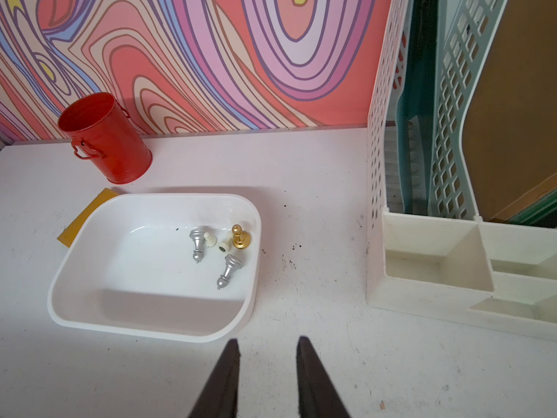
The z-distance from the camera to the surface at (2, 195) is forty-eight centimetres.
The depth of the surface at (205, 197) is thirty-four centimetres.
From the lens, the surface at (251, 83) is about forty-five centimetres away.
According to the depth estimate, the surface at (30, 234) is forty-two centimetres from the camera.
